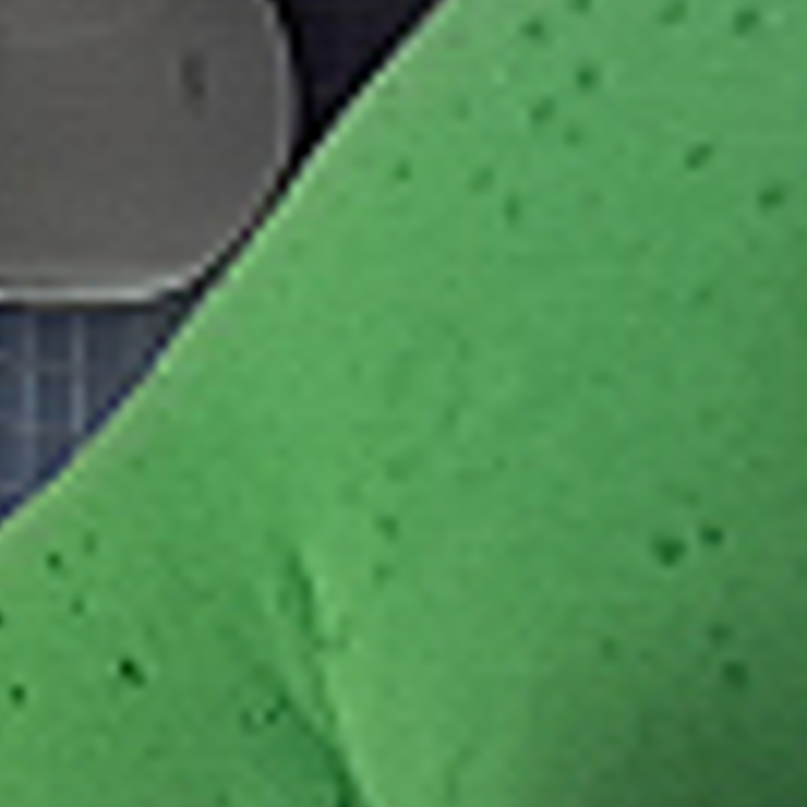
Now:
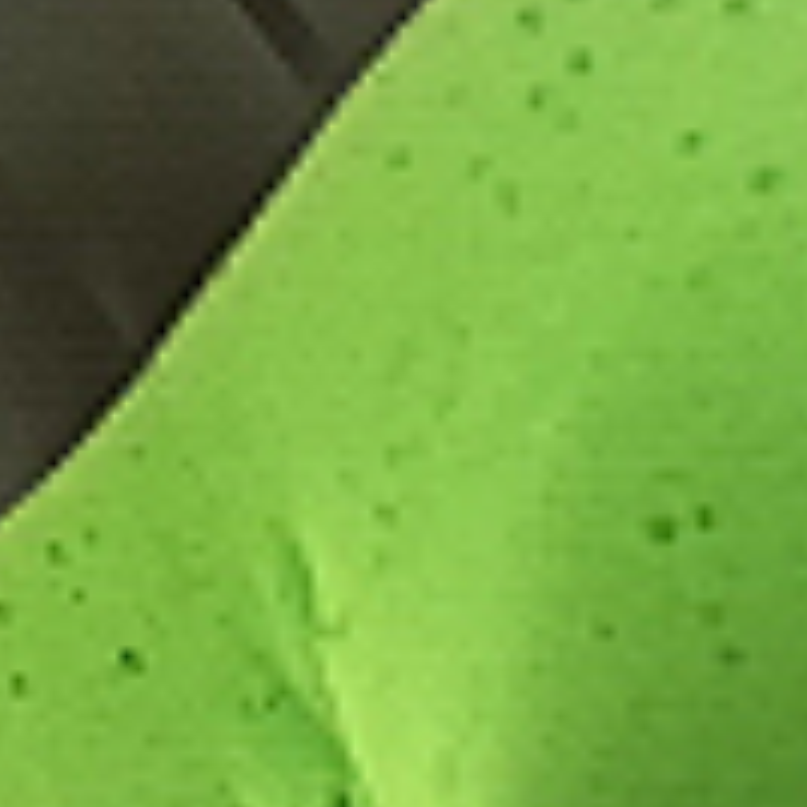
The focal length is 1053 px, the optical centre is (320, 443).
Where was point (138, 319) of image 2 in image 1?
out of view
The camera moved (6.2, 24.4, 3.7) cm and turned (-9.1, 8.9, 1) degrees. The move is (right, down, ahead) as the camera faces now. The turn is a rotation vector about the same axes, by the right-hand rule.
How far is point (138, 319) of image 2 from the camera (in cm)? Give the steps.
Same point in image 1: out of view, so can't triangulate
Depth by eye ~ 41.8 cm
